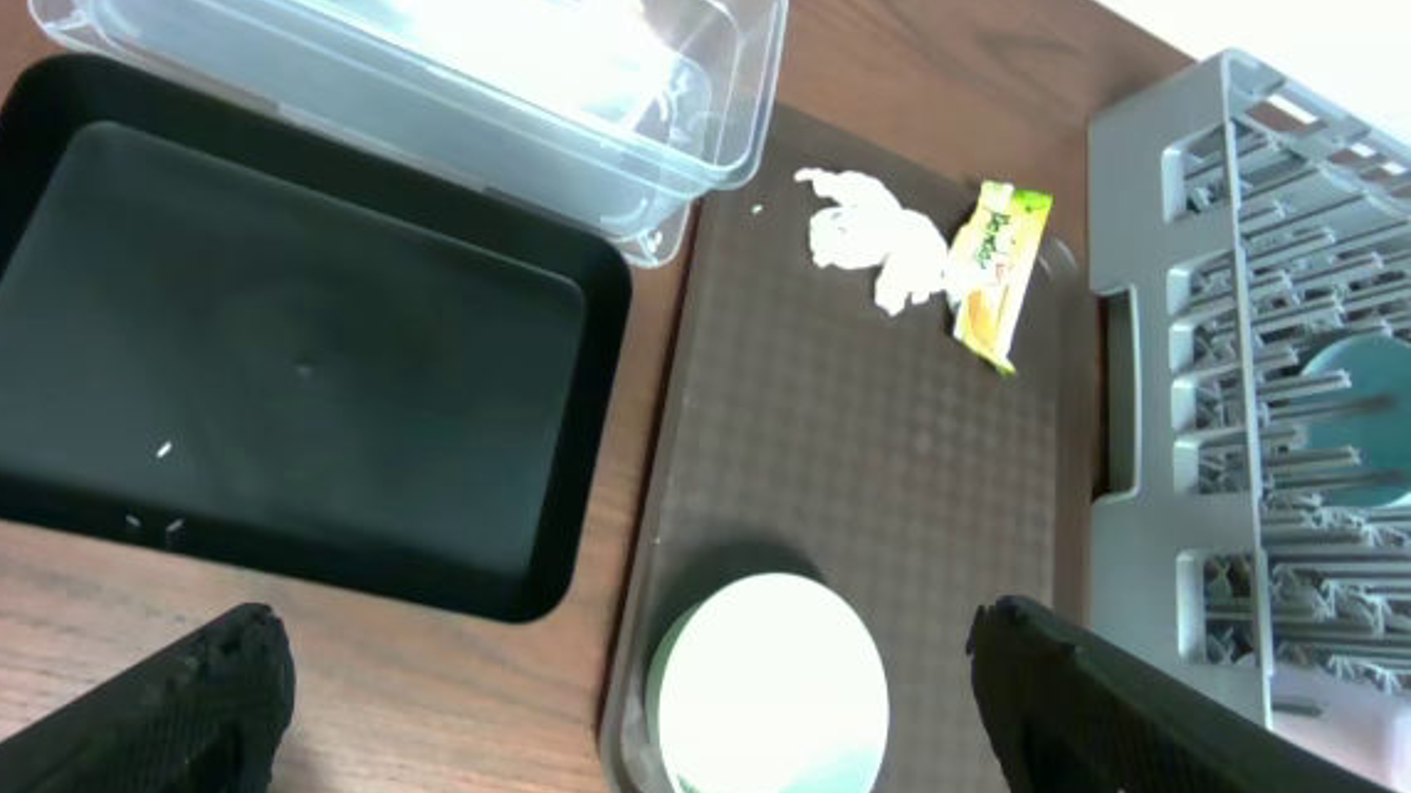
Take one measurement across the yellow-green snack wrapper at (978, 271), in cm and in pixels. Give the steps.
True size ≈ 5.2 cm
Opposite edges: (949, 265), (1026, 283)
Size in the image = √((1026 − 949)² + (283 − 265)²) = 79 px
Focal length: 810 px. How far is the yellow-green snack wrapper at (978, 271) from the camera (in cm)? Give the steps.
Depth = focal length × true size ÷ size in the image = 810 × 5.2 ÷ 79 = 53.3 cm
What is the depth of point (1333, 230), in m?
0.62
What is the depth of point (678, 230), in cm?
44.9
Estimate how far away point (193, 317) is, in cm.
35.3
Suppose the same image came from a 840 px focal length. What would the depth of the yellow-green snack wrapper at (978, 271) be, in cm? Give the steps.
Depth = focal length × true size ÷ size in the image = 840 × 5.2 ÷ 79 = 55.3 cm
